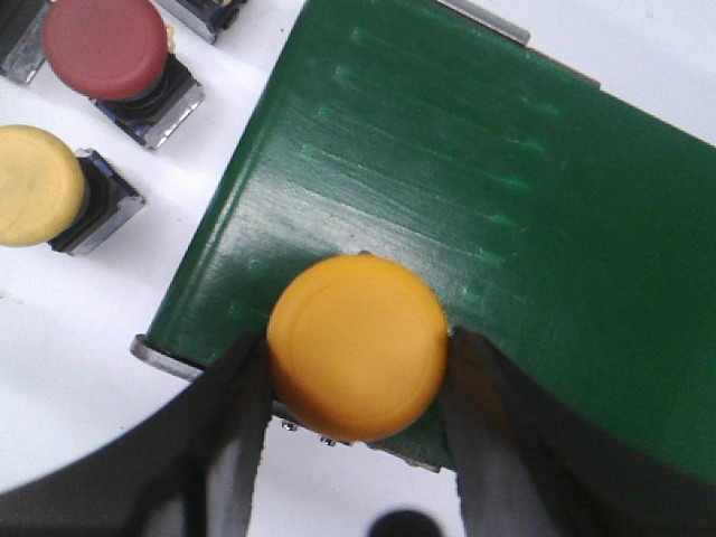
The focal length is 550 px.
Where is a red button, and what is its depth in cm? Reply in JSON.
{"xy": [105, 45], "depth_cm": 17.6}
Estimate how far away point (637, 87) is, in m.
0.285
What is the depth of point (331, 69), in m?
0.192
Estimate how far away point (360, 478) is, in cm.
25.9
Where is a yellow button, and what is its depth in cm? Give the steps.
Pixel: (356, 335)
Edges: (358, 255), (358, 440)
Apparent size = 440 - 255 = 185 px
Actual size ≈ 4.1 cm
Distance = focal length · actual size / apparent size = 550 · 4.1 / 185 = 12.2 cm
